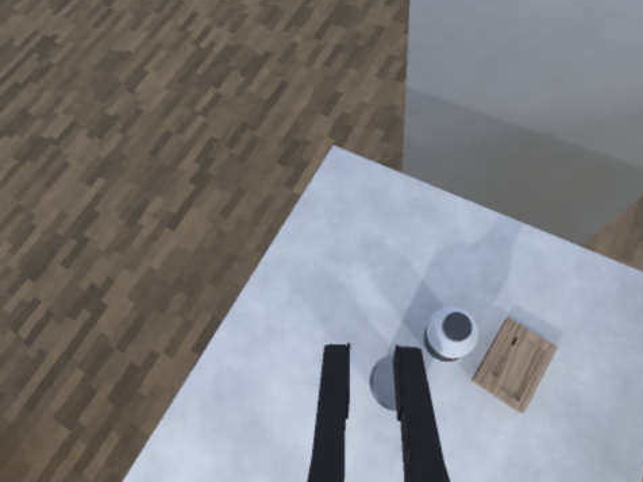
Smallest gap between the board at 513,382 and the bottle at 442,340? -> 0.9 inches
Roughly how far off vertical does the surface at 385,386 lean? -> 90°
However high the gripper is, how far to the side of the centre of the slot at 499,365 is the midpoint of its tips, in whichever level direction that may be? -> 5.5 inches
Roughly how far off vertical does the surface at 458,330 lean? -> 90°
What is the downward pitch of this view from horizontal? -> 68°
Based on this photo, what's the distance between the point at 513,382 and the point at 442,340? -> 5.3 inches
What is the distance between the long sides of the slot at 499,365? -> 0.4 inches
